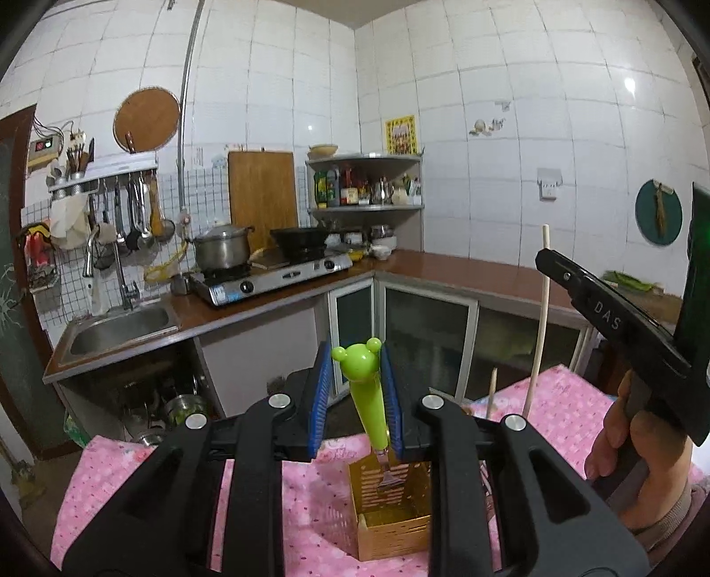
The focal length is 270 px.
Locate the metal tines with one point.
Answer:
[389,478]

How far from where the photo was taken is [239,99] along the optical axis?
1.22 meters

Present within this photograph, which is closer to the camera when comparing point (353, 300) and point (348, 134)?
point (353, 300)

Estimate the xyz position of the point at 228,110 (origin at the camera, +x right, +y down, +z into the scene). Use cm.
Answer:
(-70.4, -96.4, 119.2)

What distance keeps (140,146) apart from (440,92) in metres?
1.76

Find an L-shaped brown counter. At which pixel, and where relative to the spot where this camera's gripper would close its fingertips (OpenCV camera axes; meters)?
(444, 270), offset (0.450, -0.094, 1.197)

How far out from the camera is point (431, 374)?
133.5 centimetres

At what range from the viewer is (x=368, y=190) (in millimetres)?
1716

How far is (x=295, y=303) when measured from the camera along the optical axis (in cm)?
115.2

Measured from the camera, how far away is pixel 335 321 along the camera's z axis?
1264 millimetres

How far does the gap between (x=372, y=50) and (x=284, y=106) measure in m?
0.96

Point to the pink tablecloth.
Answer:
(104, 477)

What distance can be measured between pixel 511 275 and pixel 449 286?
40.0 centimetres

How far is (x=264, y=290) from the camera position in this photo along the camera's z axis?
1029 millimetres

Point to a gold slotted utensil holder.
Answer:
[394,527]

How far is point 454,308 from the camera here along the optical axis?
112.9cm

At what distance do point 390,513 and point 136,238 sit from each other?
1.30 metres

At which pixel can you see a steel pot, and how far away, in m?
(222,250), 0.997 m

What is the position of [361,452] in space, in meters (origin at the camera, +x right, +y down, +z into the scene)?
(0.010, 0.257, 0.359)

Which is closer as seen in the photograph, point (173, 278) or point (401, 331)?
point (173, 278)

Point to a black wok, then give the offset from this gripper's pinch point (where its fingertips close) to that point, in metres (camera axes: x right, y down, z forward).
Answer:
[299, 239], offset (-0.262, -0.240, 1.152)

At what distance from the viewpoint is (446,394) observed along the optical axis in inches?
50.01

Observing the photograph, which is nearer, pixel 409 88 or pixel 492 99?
pixel 492 99
